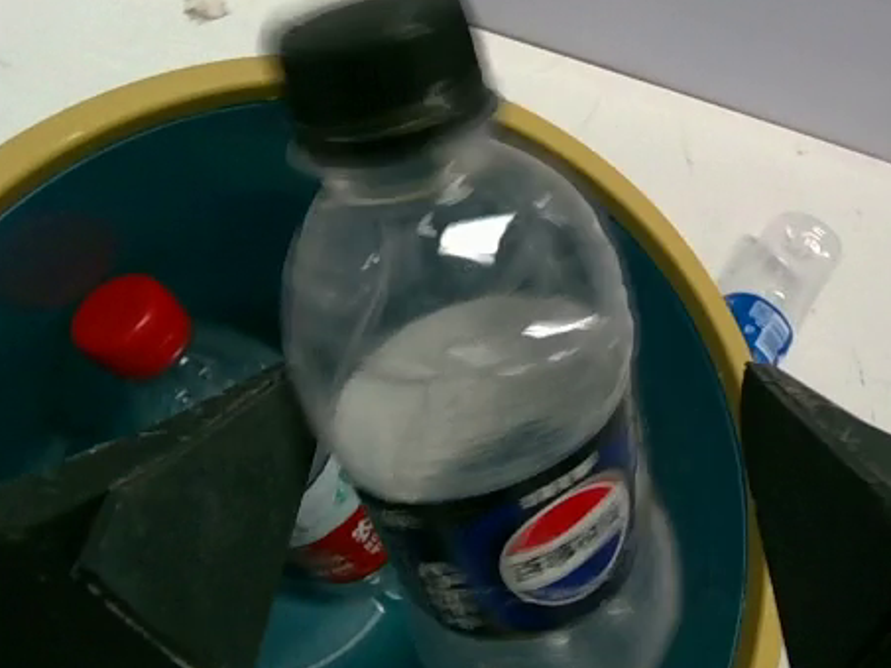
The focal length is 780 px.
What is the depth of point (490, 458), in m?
0.13
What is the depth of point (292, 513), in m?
0.14
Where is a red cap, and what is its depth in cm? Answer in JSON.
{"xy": [132, 329], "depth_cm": 24.4}
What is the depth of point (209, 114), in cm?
20.9
